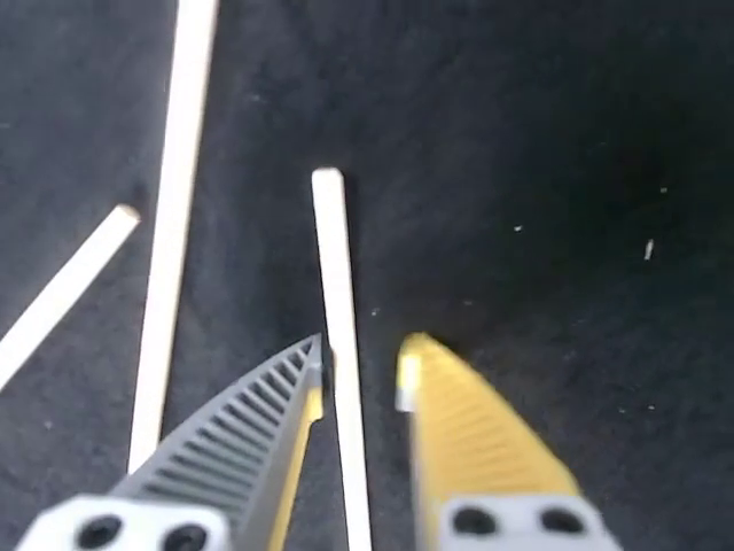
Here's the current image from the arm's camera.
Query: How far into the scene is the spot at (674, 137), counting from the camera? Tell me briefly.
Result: The camera sees the spot at (674, 137) at a depth of 0.105 m.
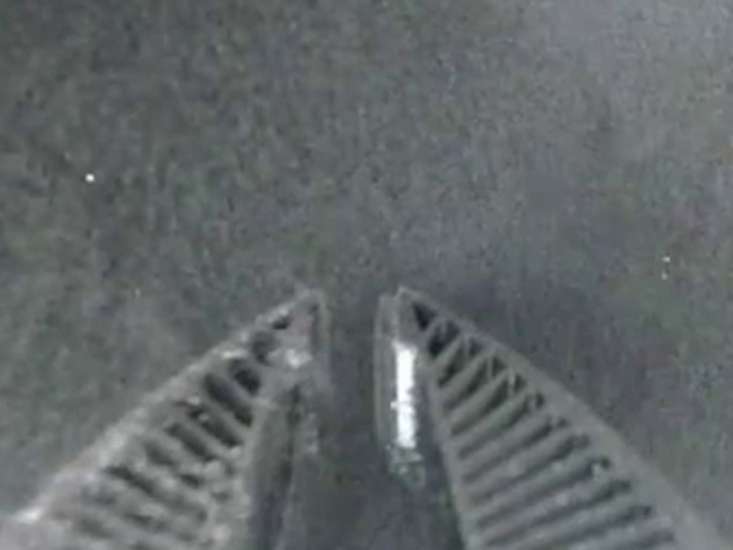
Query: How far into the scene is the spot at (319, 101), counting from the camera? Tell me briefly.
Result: The camera sees the spot at (319, 101) at a depth of 0.158 m.
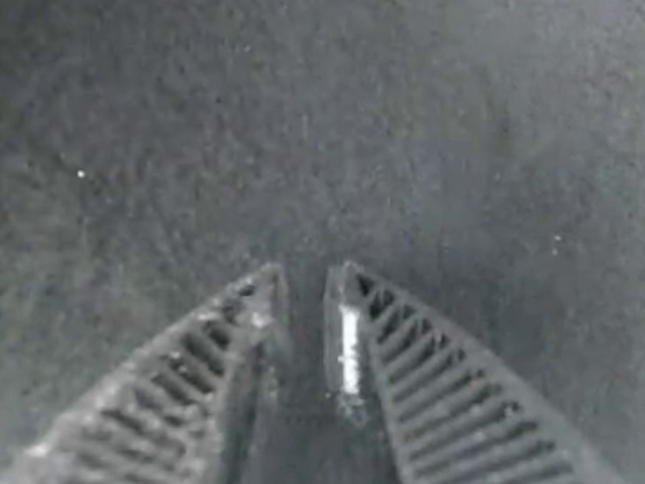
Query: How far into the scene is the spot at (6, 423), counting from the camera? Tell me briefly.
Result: The camera sees the spot at (6, 423) at a depth of 0.140 m.
